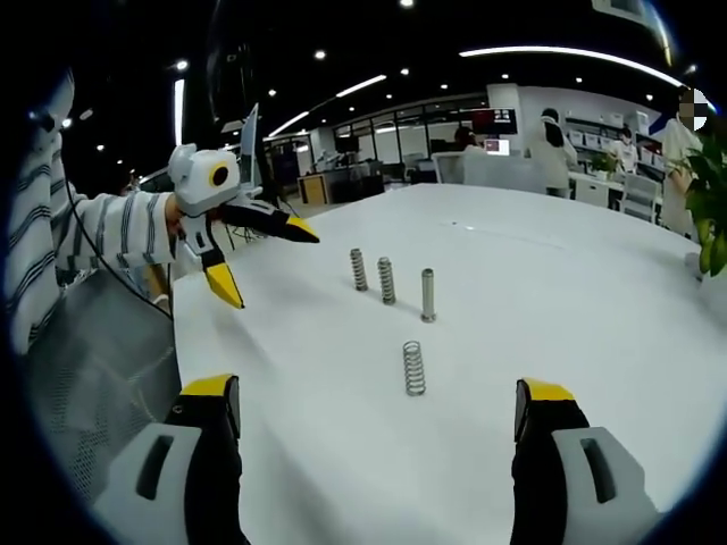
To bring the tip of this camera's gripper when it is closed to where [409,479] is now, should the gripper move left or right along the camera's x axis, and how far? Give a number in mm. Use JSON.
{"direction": "right", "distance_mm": 20}

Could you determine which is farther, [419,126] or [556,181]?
[419,126]

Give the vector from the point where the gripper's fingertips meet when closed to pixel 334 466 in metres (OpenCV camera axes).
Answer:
(-0.031, 0.071, 0.002)

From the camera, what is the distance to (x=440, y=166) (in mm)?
2174

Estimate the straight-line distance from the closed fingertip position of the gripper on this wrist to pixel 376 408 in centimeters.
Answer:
6.3

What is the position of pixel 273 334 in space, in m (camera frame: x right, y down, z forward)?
(-0.122, 0.071, 0.270)

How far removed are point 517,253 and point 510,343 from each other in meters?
0.226

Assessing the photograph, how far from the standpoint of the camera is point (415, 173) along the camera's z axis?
14.504 feet

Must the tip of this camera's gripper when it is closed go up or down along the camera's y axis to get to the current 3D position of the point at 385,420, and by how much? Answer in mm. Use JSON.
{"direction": "down", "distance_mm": 48}

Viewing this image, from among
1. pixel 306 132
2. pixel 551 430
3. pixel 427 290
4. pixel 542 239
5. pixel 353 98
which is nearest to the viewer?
pixel 551 430

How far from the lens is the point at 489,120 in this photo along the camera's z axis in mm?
2550

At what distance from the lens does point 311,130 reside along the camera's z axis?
17.285 feet

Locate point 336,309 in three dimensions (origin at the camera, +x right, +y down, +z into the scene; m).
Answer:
(-0.046, 0.042, 0.301)

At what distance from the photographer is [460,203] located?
27.91 inches

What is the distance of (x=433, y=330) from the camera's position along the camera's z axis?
0.241 meters

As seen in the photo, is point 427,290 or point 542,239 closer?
point 427,290

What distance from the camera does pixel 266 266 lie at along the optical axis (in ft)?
1.536

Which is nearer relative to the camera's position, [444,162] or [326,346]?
[326,346]

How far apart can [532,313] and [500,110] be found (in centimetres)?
351.6

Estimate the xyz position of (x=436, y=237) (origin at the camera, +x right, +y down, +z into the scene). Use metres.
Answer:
(0.128, -0.078, 0.469)

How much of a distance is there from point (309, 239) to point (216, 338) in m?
0.189

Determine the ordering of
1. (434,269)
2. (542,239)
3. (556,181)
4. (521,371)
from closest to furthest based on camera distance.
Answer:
(521,371)
(434,269)
(542,239)
(556,181)

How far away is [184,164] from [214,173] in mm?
40

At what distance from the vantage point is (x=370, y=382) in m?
0.195

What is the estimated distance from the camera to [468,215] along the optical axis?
0.590 metres

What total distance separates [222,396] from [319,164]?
571.3 centimetres

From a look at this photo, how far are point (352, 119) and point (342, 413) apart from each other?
6.451 metres
